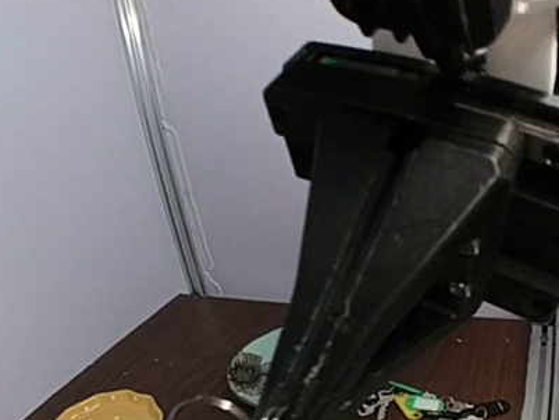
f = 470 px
Operator: Guess how far the surface at (250, 253) is from the lens.
A: 545 mm
B: 930 mm
C: 320 mm
Robot: B
Operator: What depth would a depth sensor at the camera report for the surface at (527, 132)?
A: 101 mm
B: 222 mm
Robot: A
Operator: Let me know the depth of the surface at (22, 289).
A: 3053 mm
B: 1434 mm
C: 673 mm
Robot: C
Operator: The surface at (420, 70) to the surface at (527, 132), how far?
A: 20 mm
B: 32 mm
Robot: B
Operator: i need the depth for the surface at (63, 81)
A: 759 mm
B: 395 mm
C: 206 mm
Robot: A
